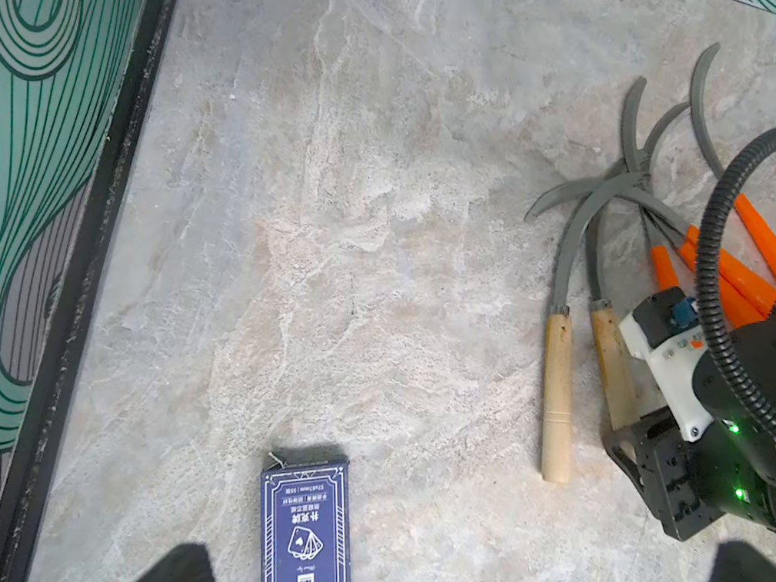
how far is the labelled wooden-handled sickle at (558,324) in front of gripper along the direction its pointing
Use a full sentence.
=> The along-axis distance from the fingertips to the labelled wooden-handled sickle at (558,324) works out to 0.308 m.
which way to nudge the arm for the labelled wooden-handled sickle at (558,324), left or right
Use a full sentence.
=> The labelled wooden-handled sickle at (558,324) is positioned to the gripper's right.
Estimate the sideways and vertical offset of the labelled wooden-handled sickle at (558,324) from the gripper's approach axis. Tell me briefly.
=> It's 0.084 m to the right and 0.150 m down.
